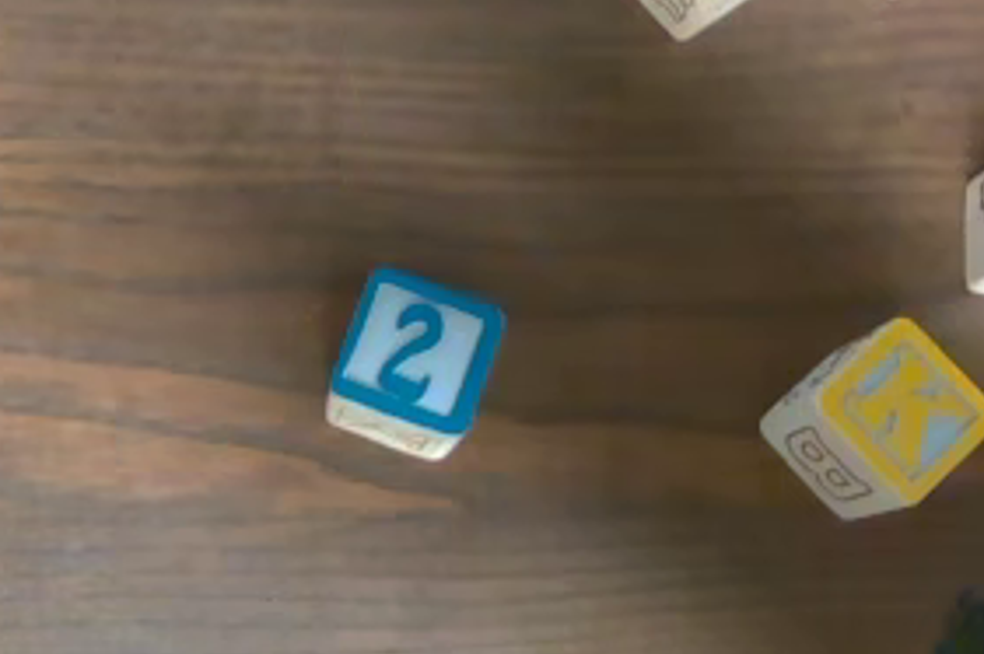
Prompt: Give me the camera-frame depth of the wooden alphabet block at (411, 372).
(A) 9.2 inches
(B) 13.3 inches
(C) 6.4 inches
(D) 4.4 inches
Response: A

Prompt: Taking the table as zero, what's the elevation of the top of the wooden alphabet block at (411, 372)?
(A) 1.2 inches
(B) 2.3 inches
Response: A

